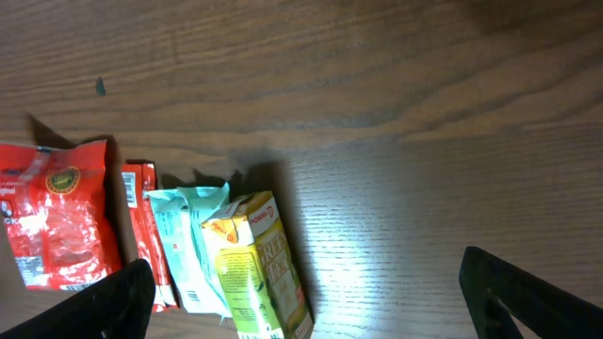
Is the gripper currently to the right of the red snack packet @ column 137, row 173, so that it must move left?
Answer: Yes.
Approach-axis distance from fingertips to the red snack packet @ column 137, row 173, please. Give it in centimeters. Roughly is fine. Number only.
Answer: 18
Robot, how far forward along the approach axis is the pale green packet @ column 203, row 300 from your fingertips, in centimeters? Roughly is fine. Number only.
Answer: 13
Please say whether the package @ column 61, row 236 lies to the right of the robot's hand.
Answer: No.
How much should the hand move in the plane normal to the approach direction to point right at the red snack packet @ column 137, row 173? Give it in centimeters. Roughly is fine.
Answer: 15 to the left / 5 down
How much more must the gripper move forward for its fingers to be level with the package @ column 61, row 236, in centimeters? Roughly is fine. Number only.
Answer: 15
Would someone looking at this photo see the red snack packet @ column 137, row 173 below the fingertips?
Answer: No.
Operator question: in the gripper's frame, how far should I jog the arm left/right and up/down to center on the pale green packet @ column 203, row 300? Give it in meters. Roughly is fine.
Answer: 0.09 to the left / 0.15 down
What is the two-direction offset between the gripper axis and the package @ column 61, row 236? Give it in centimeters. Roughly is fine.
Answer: 22 to the left / 10 down
